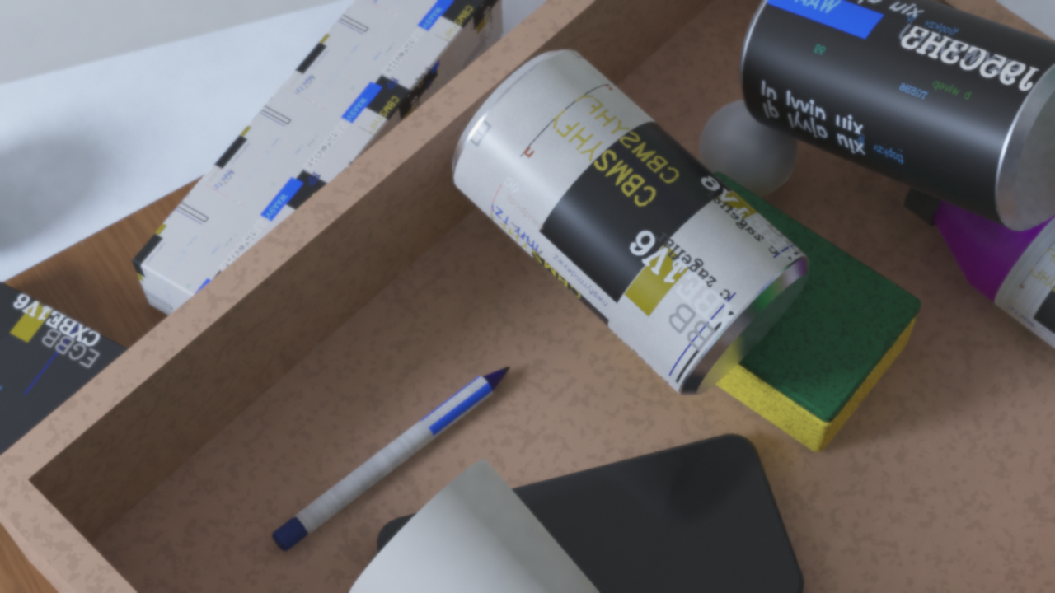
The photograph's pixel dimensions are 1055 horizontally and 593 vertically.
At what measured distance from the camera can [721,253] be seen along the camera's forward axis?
0.601 metres

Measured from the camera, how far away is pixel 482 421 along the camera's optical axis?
683mm

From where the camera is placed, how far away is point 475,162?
2.060ft

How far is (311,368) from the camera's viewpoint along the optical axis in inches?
27.38

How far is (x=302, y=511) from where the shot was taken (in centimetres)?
65.8

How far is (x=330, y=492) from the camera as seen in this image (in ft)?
2.168

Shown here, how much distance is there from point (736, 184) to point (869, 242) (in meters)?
0.066

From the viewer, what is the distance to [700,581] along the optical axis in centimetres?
64.2

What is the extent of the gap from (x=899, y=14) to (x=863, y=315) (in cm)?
11.3

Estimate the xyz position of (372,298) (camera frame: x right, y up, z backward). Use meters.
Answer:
(-0.062, -0.001, -0.710)

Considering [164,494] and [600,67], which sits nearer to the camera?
[164,494]

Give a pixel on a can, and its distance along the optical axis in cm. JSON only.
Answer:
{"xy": [627, 220], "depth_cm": 60.7}

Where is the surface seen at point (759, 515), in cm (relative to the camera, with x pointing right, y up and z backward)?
(8.6, -8.1, -65.4)

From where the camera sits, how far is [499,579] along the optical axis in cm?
57.8

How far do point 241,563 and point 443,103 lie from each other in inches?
7.38

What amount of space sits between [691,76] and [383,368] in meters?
0.189

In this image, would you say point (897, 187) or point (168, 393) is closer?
point (168, 393)

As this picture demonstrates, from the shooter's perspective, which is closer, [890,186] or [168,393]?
[168,393]
